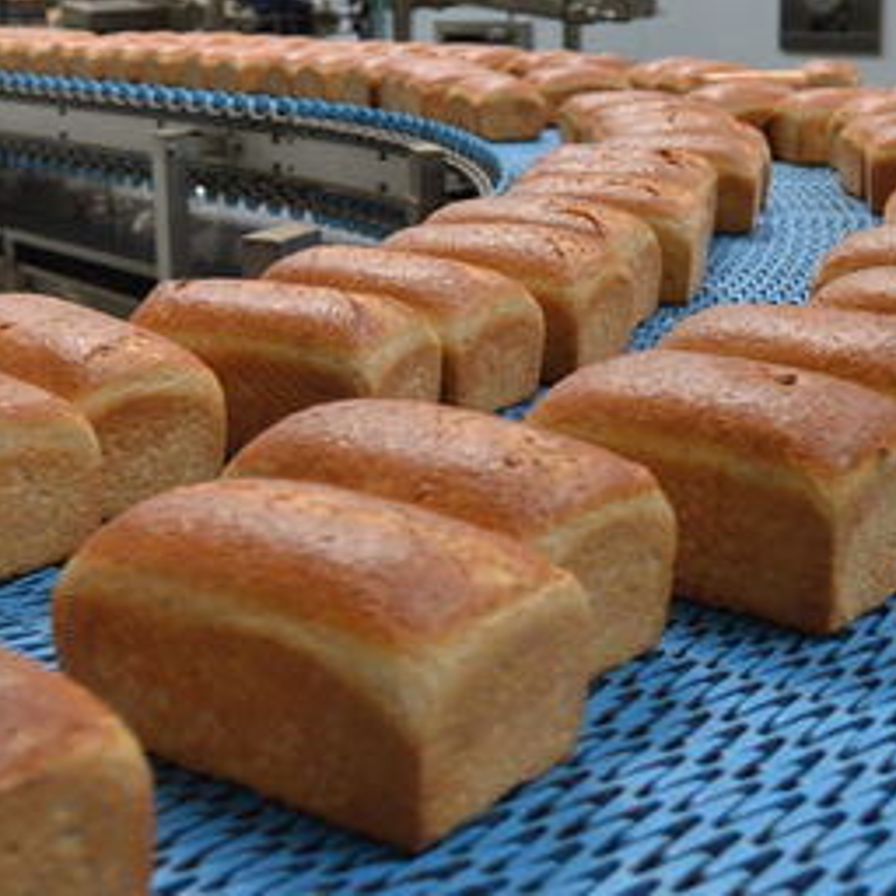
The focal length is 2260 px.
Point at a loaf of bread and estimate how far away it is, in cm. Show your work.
Location: (327, 649)
Edge pixels: (54, 593), (579, 705)
Size in pixels = sqrt((579 - 54)**2 + (705 - 593)**2) = 537 px
True size ~ 21.0 cm
Depth = focal length * true size / size in pixels = 2260 * 21.0 / 537 = 88.4 cm
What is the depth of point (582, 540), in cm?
94.2
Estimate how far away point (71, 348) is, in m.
1.081
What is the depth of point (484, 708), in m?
0.871
